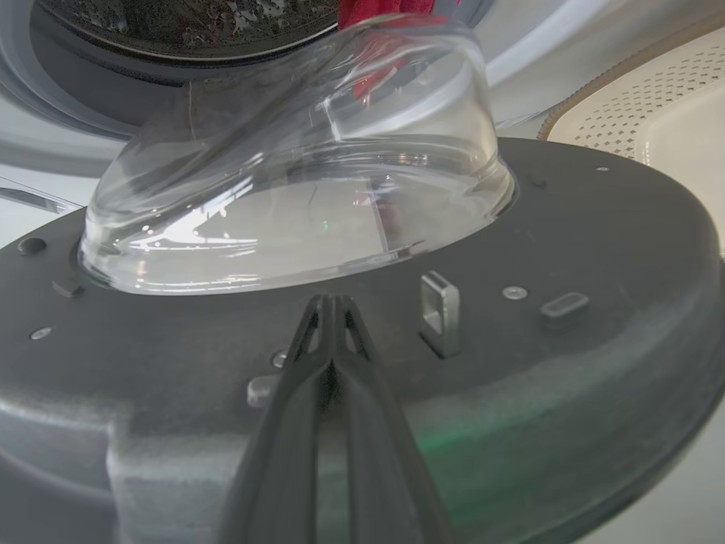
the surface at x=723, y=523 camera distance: 37.5 centimeters
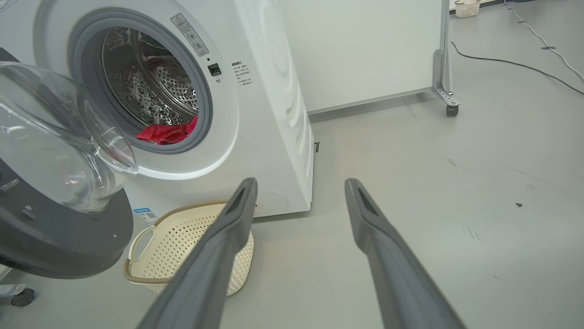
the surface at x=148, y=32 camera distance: 38.7 centimeters
